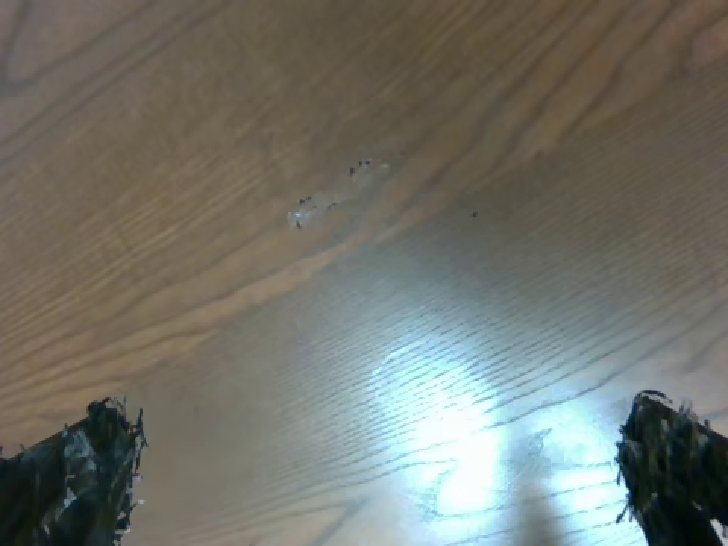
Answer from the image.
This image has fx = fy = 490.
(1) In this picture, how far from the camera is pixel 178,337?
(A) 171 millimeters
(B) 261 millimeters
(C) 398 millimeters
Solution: C
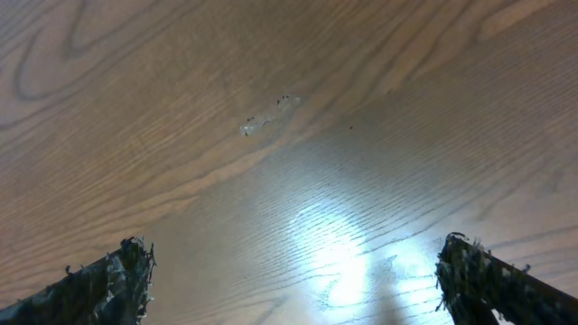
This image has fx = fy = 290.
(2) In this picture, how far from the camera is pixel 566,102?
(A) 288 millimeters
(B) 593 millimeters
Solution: A
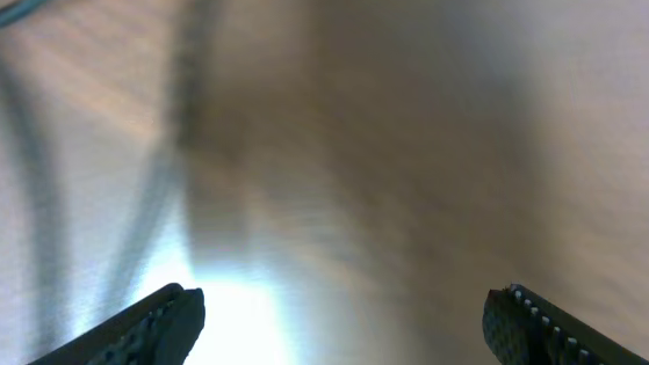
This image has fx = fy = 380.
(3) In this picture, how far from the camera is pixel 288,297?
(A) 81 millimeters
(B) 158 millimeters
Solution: B
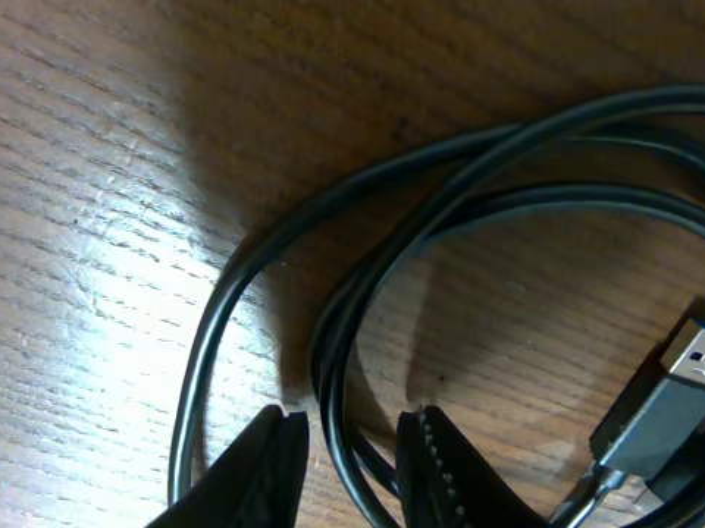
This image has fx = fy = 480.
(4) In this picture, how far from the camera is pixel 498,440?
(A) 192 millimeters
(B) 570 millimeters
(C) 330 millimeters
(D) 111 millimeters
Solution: D
